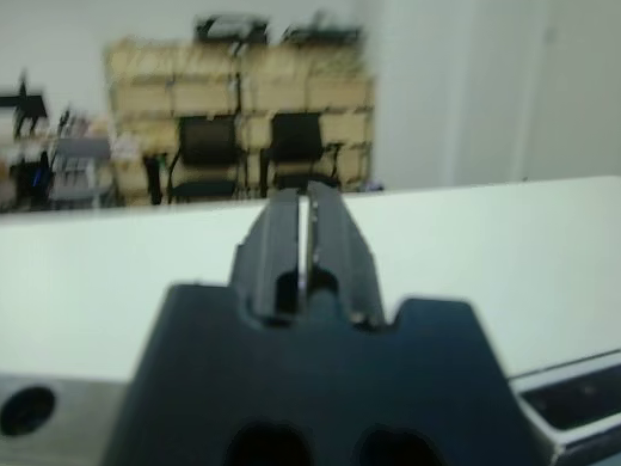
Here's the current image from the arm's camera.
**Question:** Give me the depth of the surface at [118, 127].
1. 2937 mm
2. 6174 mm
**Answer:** 1

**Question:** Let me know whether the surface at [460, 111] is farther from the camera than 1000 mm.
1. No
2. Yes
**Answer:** 2

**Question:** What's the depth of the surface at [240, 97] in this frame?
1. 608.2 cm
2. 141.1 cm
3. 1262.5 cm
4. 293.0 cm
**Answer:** 4

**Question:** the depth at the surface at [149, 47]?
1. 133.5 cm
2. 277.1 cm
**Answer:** 2

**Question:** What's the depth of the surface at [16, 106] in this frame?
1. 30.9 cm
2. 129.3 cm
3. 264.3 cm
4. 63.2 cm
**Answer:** 3

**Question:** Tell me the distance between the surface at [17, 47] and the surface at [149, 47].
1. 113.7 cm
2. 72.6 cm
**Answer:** 1

